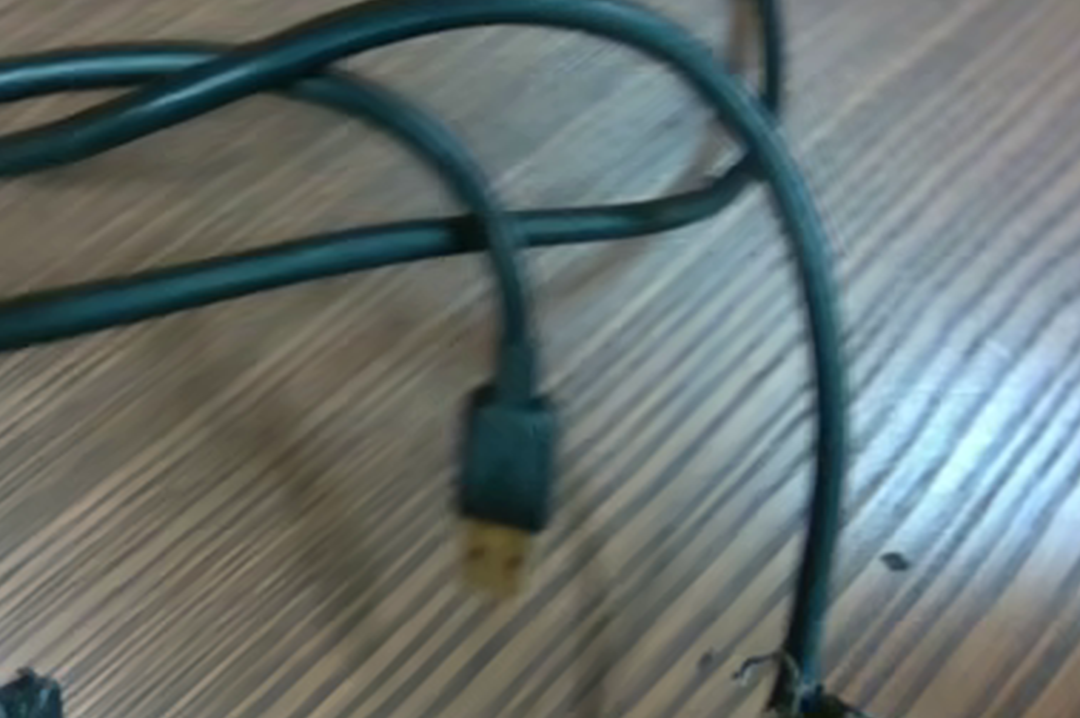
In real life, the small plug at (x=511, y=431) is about 3.6 cm long.
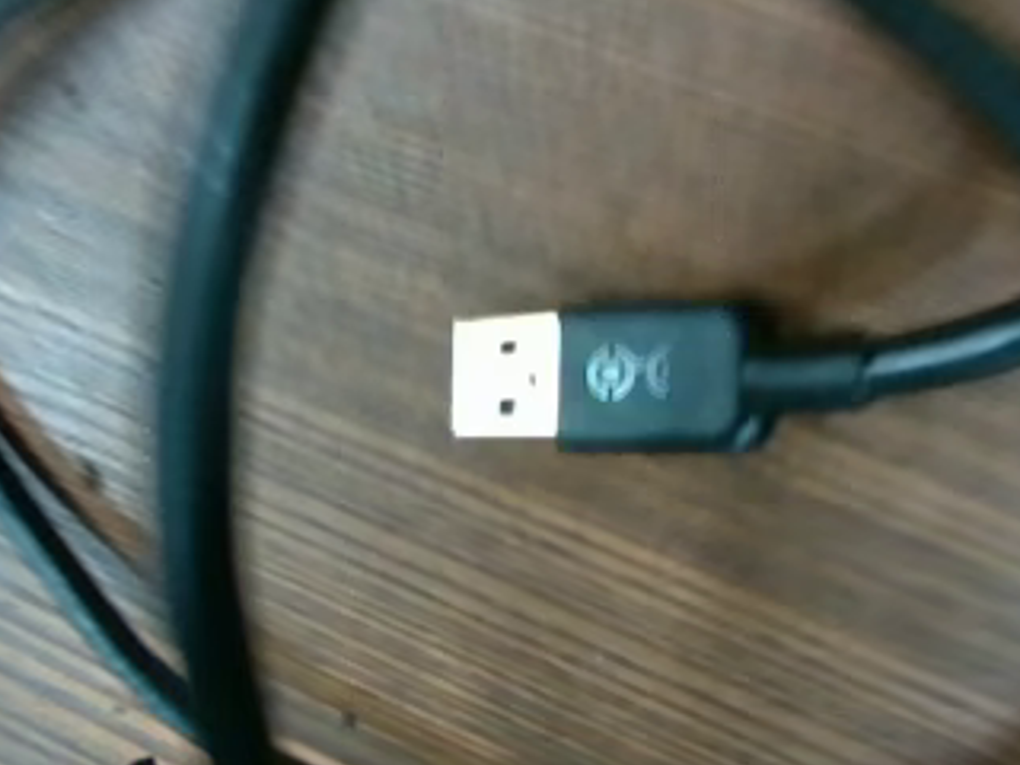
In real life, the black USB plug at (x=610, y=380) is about 3.0 cm long.
